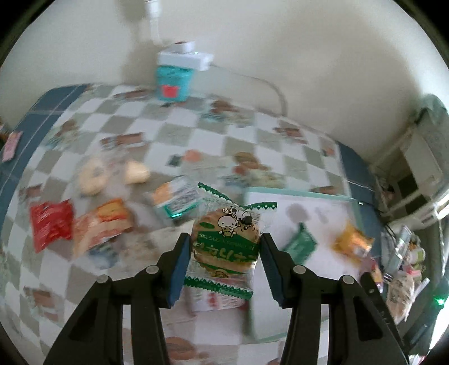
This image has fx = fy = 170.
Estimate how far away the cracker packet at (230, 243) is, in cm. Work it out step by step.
True size ≈ 4.4 cm
Edge pixels: (191, 233), (258, 251)
Size in pixels = √((258 − 191)² + (251 − 233)²) = 69 px
Depth = focal length × true size / size in pixels = 170 × 4.4 / 69 = 10.8 cm
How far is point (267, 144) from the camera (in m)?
0.367
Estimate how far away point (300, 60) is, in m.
0.293
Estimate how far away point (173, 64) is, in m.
0.285
